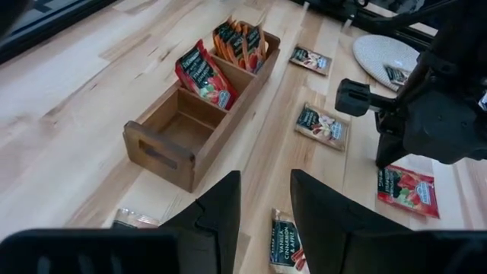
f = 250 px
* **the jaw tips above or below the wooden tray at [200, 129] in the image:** below
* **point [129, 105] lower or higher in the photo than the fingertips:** higher
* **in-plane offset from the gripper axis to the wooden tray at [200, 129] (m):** left 0.066, down 0.035
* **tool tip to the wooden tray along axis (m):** 0.192
